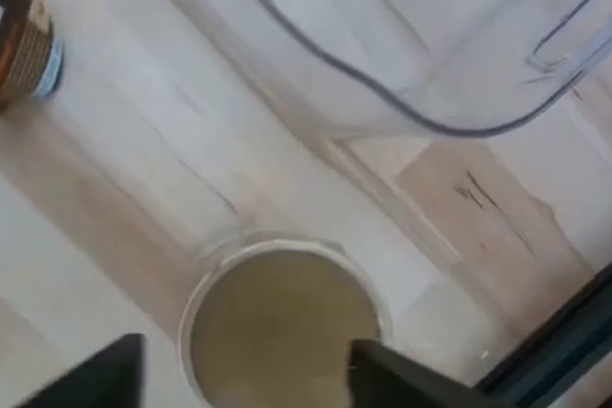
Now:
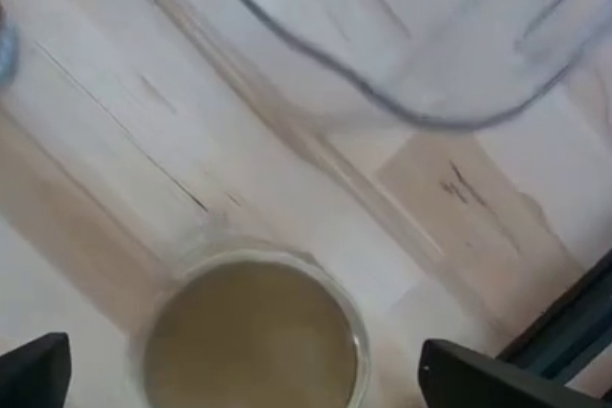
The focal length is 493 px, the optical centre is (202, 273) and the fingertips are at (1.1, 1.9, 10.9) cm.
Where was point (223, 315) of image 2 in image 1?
[262, 299]
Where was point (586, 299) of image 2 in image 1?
[600, 297]
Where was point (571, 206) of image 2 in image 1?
[582, 212]
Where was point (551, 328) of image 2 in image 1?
[567, 323]
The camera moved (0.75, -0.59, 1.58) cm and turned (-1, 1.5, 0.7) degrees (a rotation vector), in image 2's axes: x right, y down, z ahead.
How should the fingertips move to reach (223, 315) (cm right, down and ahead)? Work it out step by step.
In image 1: (262, 299)
Lens distortion: small
Without the rotation = (262, 299) rotated by (1, -1.5, -0.7) degrees = (249, 290)
Parallax in x = 249 - 223 = 26 px
Pixels from centre = 249 - 202 = 47 px
Depth = (focal length * move right - pixels from centre * move ahead) / parallax = (493 * 0.75 - 47 * 1.58) / 26 = (369.75 - 74.26) / 26 = 295.49 / 26 = 11.4 cm
Right of the camera = (x - centre x) * depth / focal length = (223 - 202) * 11.4 / 493 = 0.5 cm
Down from the camera = (y - centre y) * depth / focal length = (315 - 273) * 11.4 / 493 = 1.0 cm
From the fingertips = (right, down, depth) - fingertips = (0.5, 1.0, 11.4) - (1.1, 1.9, 10.9) = (-0.6, -0.9, 0.5) cm
Is that point where the fingertips would close? maybe
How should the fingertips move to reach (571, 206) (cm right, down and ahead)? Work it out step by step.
In image 1: (582, 212)
Lens distortion: small
Without the rotation = (582, 212) rotated by (1, -1.5, -0.7) degrees = (562, 200)
Parallax in x = 562 - 571 = -9 px, too small to triangulate
Depth ~ 23.2 cm
Right of the camera ~ 17.6 cm
Down from the camera ~ -3.2 cm
From the fingertips = (right, down, depth) - fingertips = (17.6, -3.2, 23.2) - (1.1, 1.9, 10.9) = (16.5, -5.1, 12.3) cm
Is that point where the fingertips would close? no
